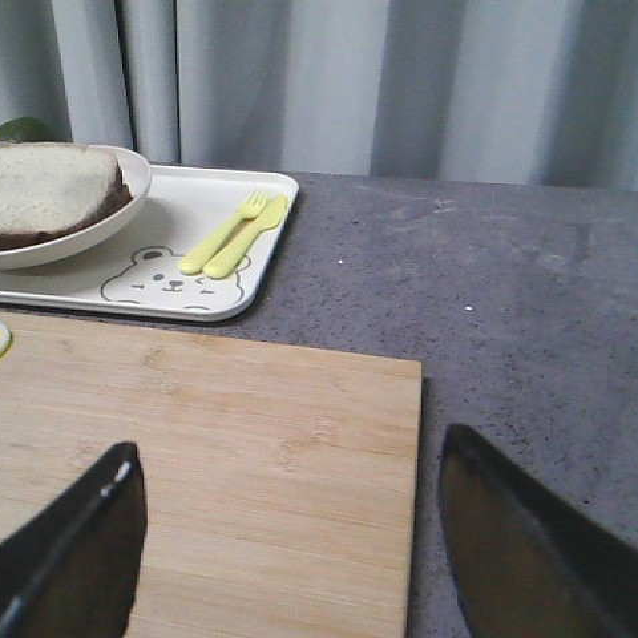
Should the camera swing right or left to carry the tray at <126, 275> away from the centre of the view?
right

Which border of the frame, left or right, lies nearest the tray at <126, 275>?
left

